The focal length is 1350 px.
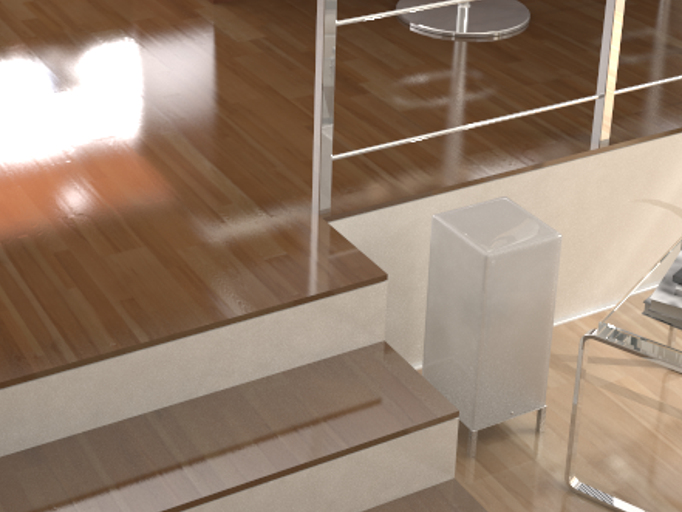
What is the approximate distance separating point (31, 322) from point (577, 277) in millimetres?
1433

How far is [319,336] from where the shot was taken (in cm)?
265

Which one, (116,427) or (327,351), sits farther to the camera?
(327,351)

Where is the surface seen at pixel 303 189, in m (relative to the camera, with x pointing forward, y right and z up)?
(2.96, -0.08, 0.14)

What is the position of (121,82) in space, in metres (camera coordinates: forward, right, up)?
(3.43, -0.56, 0.44)

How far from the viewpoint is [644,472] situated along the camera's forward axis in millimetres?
2926

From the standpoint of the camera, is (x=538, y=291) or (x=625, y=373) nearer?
(x=538, y=291)

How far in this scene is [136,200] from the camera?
2.89 meters

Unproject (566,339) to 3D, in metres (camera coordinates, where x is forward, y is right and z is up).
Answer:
(3.33, 0.53, -0.19)

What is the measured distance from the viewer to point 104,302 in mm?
2543

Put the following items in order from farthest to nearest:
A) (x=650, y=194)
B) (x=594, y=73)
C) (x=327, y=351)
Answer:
(x=594, y=73)
(x=650, y=194)
(x=327, y=351)

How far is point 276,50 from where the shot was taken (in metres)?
3.66

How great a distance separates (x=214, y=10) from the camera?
154 inches

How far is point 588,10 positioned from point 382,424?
1925 millimetres

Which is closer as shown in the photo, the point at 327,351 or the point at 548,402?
the point at 327,351

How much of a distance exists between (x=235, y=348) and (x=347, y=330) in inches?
9.6

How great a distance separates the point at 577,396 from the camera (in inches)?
108

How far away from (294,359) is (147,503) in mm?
461

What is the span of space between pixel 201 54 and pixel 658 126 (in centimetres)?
119

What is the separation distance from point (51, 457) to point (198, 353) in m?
0.32

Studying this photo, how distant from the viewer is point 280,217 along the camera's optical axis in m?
2.85

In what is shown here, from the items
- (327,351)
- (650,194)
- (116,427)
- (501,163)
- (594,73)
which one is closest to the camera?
(116,427)

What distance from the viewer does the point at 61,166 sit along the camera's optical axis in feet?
9.88
